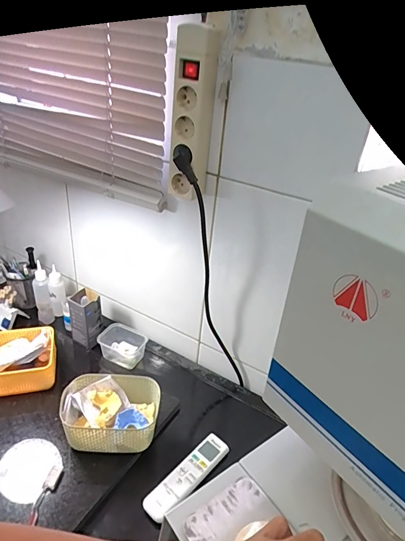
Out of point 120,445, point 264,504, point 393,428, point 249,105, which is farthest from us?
point 120,445

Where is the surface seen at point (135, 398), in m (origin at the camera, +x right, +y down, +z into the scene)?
(-0.134, 0.254, 0.755)

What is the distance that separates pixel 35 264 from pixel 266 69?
30.57 inches

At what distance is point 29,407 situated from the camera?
0.765 m

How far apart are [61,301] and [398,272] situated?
87.5 centimetres

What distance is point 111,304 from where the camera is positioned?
0.987m

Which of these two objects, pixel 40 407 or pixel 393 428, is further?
pixel 40 407

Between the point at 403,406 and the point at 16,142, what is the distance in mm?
957

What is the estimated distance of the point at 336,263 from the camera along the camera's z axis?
29.9 centimetres

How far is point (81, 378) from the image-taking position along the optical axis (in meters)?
0.732

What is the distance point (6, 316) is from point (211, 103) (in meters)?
0.698

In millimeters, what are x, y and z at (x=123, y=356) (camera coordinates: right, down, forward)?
(-189, 205, 909)

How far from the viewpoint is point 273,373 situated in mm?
369

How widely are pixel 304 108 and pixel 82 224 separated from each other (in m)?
0.618

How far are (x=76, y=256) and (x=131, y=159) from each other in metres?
0.393

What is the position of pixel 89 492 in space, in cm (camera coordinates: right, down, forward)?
(-19.0, 37.2, 63.7)

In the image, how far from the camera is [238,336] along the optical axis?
2.717 ft

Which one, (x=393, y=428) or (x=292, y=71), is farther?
(x=292, y=71)

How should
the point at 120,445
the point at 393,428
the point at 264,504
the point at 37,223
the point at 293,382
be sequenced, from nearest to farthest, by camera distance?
1. the point at 393,428
2. the point at 293,382
3. the point at 264,504
4. the point at 120,445
5. the point at 37,223

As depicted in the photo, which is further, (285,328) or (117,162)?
(117,162)

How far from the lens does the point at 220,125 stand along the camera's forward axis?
0.639 meters

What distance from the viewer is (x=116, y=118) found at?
74.7cm

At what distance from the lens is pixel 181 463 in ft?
2.267
